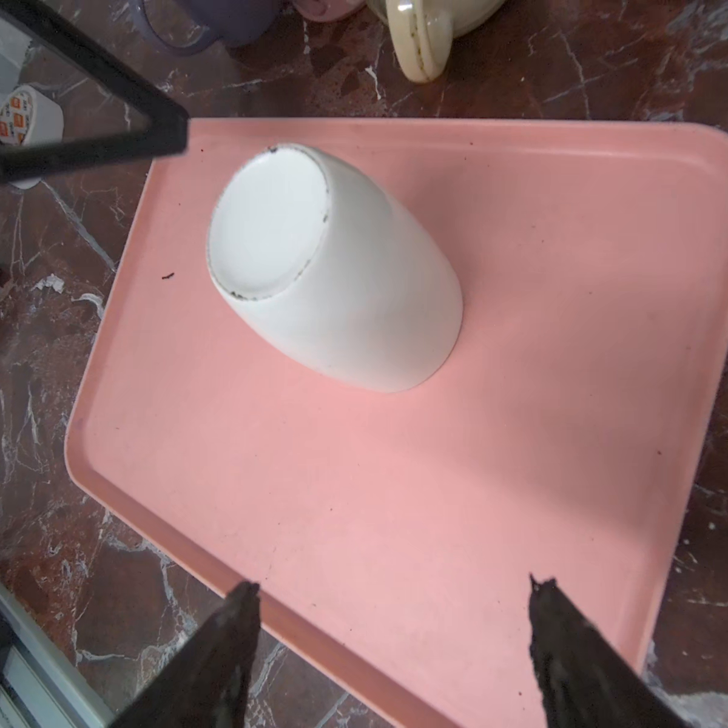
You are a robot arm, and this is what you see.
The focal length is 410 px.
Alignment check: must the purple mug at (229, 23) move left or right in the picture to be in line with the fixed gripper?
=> right
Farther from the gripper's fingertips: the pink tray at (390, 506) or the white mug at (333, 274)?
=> pink tray
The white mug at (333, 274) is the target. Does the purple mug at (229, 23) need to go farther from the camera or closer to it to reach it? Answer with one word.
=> closer
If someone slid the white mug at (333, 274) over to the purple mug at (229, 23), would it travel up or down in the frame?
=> up
